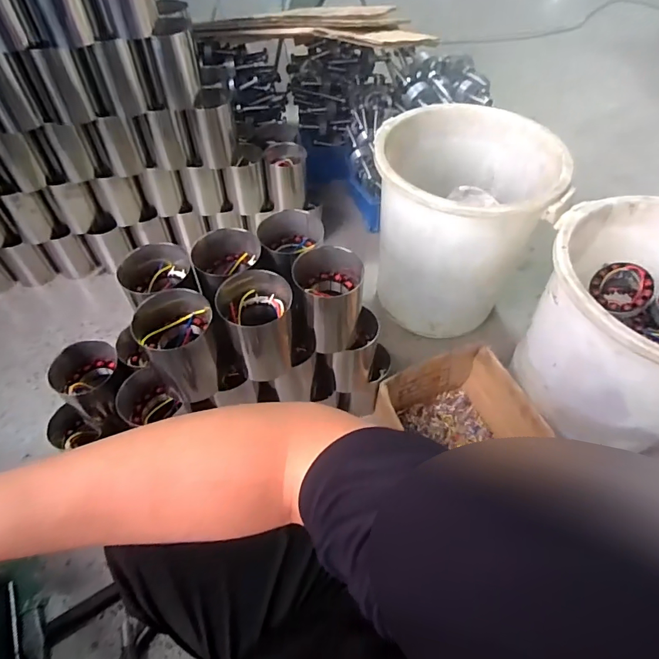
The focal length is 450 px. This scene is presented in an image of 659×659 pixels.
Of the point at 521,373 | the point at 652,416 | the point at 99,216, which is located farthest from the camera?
the point at 99,216

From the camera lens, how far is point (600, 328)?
0.716 meters

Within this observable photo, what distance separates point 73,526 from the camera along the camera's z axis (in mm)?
301

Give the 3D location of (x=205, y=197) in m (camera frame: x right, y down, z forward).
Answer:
(-0.355, -0.378, 1.302)

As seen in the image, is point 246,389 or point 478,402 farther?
point 478,402

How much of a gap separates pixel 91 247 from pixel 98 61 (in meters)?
0.520

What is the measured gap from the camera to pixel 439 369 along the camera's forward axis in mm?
1062

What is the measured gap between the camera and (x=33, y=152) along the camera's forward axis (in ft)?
3.559

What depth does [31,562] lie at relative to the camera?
88.6 centimetres

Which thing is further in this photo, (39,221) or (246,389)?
(39,221)

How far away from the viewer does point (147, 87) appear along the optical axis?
104.0 cm

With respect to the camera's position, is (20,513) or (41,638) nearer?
(20,513)

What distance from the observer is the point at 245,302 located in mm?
785

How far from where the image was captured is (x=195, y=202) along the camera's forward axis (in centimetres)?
131.6

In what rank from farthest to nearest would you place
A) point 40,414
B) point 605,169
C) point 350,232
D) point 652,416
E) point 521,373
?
point 605,169, point 350,232, point 40,414, point 521,373, point 652,416

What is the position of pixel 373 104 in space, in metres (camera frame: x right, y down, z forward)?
(0.124, -0.626, 1.265)

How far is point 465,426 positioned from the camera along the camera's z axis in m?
1.083

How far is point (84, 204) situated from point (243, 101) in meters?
0.550

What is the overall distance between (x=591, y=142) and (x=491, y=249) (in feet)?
3.913

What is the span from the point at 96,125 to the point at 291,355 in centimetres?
75.2

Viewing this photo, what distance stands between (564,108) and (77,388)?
205.3 centimetres

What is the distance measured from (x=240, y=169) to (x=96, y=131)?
35.3 cm

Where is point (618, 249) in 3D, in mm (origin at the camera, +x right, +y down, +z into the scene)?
(593, -163, 933)
